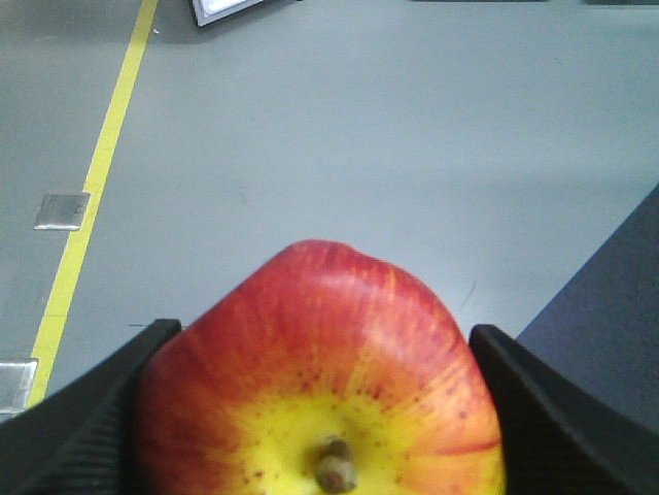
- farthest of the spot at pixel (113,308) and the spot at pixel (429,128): the spot at pixel (429,128)
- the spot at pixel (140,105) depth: 1.50 metres
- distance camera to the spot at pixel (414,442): 0.09 metres
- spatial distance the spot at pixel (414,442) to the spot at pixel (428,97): 1.51 metres
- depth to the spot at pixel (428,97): 1.50 metres
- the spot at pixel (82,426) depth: 0.08 metres
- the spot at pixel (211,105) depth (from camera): 1.50 metres
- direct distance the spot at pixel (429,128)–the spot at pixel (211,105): 0.64 metres
